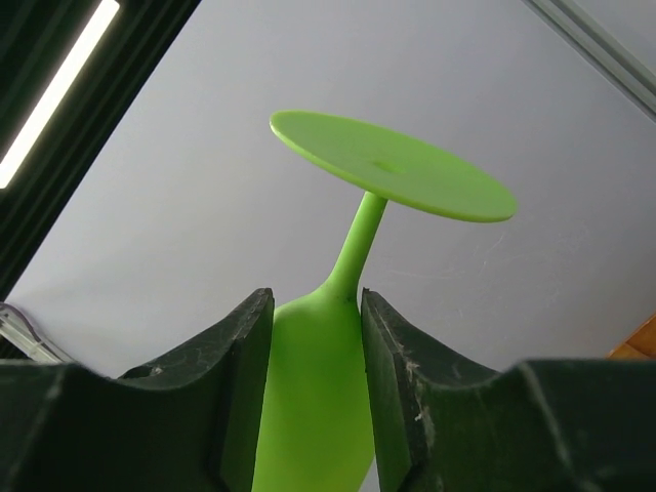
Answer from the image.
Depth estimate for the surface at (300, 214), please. That's 70.7 cm.
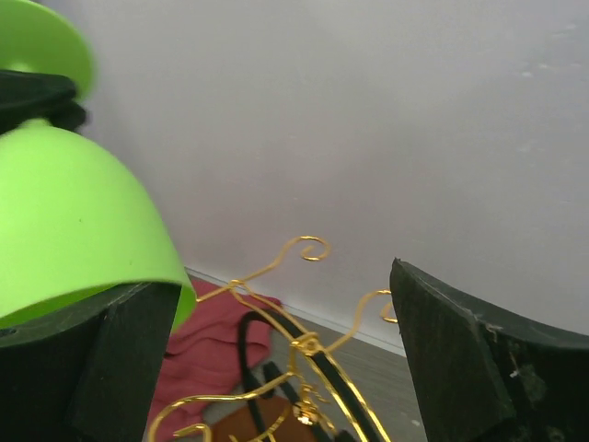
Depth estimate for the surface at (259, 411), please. That's 46.7 cm.
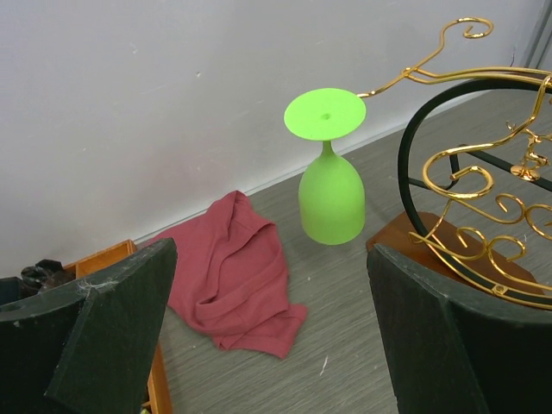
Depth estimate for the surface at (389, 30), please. That's 56.4 cm.
